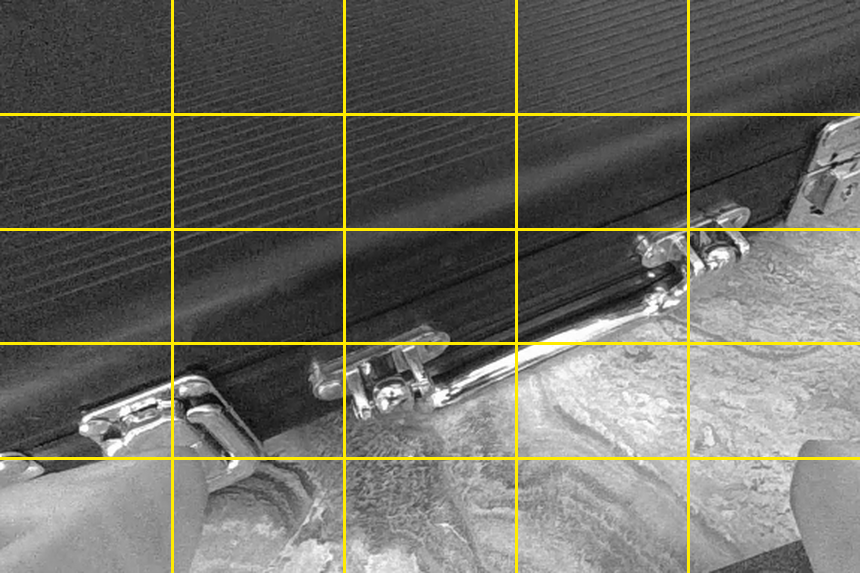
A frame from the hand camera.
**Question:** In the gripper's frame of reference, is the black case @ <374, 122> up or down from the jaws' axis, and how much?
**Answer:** In the tool frame, the black case @ <374, 122>'s up/down displacement from the approach line is 0.037 m up.

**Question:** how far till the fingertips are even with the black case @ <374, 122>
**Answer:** The fingertips would come level with the black case @ <374, 122> after a forward move of 0.087 m.

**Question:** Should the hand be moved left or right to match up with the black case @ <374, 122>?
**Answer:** With the gripper as reference, the black case @ <374, 122> sits to the left.

